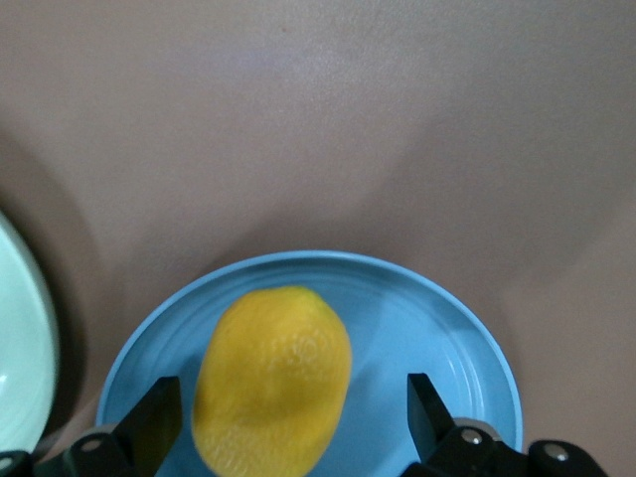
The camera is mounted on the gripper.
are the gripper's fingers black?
yes, they're black
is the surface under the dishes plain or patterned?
plain, no pattern
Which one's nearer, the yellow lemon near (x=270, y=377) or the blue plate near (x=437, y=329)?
yellow lemon
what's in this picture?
a yellow lemon sits on a blue plate between black gripper fingers, with part of a pale green dish at the left on a plain brownish surface.
